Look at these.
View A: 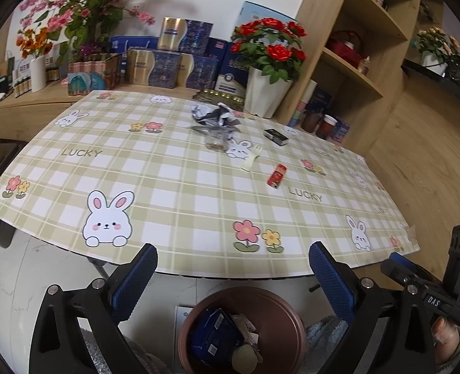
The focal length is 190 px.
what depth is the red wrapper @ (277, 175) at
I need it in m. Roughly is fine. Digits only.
0.38
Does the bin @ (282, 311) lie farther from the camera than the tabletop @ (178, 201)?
Yes.
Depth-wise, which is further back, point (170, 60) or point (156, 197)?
point (170, 60)
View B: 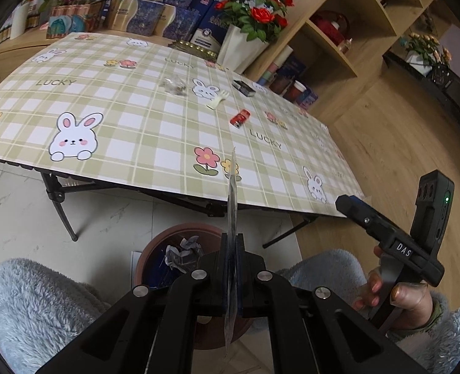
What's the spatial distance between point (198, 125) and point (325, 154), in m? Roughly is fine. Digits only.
0.50
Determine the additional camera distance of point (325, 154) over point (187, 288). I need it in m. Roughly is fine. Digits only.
0.55
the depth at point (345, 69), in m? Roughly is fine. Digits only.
0.70
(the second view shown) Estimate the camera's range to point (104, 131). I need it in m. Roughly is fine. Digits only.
0.20
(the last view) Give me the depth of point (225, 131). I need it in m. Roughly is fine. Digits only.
0.34
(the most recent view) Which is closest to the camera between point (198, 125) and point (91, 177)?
point (91, 177)
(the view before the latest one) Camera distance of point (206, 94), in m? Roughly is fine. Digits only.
0.74
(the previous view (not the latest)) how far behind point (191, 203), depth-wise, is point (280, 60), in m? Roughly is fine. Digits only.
0.20
